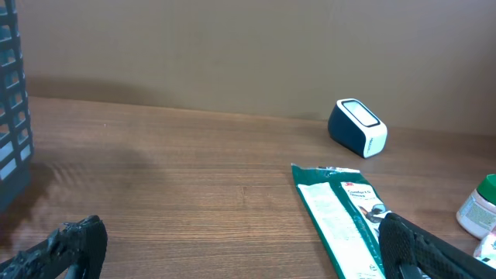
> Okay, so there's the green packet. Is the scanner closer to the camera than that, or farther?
Farther
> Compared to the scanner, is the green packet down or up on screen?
Down
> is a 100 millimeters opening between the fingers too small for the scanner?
Yes
